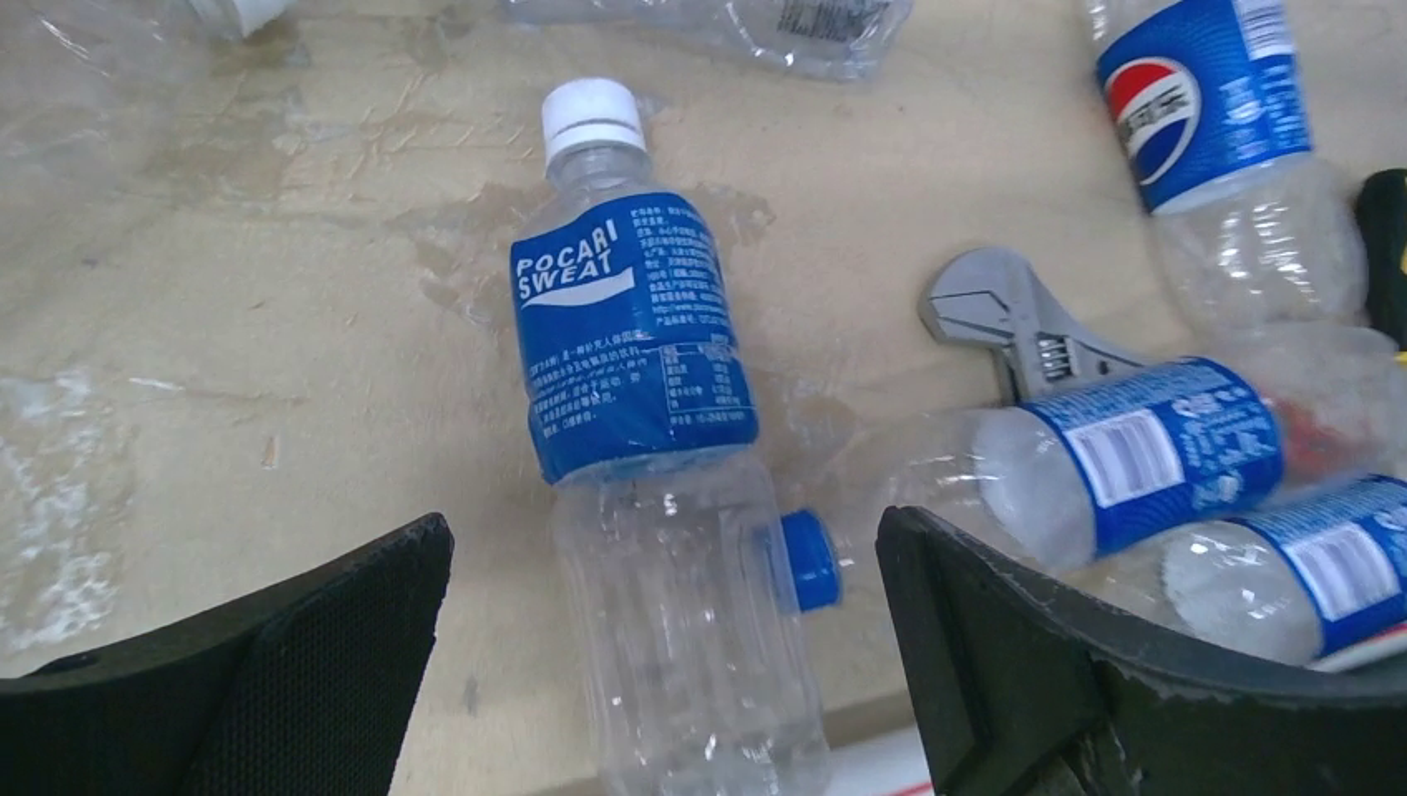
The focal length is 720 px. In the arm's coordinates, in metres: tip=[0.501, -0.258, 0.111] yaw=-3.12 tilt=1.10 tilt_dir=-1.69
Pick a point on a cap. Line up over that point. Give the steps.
Cap: at (588, 106)
Going straight down, the gripper lands at: (633, 533)
Offset right in the picture ~ -0.019 m
Offset up in the picture ~ 0.122 m
Picture right, in the arm's axes = (cos(yaw), sin(yaw)) = (cos(-3.12), sin(-3.12)) = (-1.000, -0.022)
Picture up, in the arm's axes = (-sin(yaw), cos(yaw)) = (0.022, -1.000)
Move = offset right * picture right + offset up * picture up = -0.019 * (-1.000, -0.022) + 0.122 * (0.022, -1.000) = (0.022, -0.122) m
Target = tip + move = (0.501, -0.258) + (0.022, -0.122) = (0.523, -0.380) m
Distance to move = sqrt(0.022**2 + (-0.122)**2) = 0.124 m
Already lined up (within 0.02 m)? 0.124 >= 0.02, so no
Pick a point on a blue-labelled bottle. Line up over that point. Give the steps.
Blue-labelled bottle: at (642, 413)
Going straight down, the gripper lands at: (633, 533)
Offset right in the picture ~ -0.002 m
Offset up in the picture ~ 0.027 m
Picture right, in the arm's axes = (cos(yaw), sin(yaw)) = (cos(-3.12), sin(-3.12)) = (-1.000, -0.022)
Picture up, in the arm's axes = (-sin(yaw), cos(yaw)) = (0.022, -1.000)
Move = offset right * picture right + offset up * picture up = -0.002 * (-1.000, -0.022) + 0.027 * (0.022, -1.000) = (0.003, -0.027) m
Target = tip + move = (0.501, -0.258) + (0.003, -0.027) = (0.504, -0.285) m
Distance to move = sqrt(0.003**2 + (-0.027)**2) = 0.027 m
Already lined up (within 0.02 m)? 0.027 >= 0.02, so no
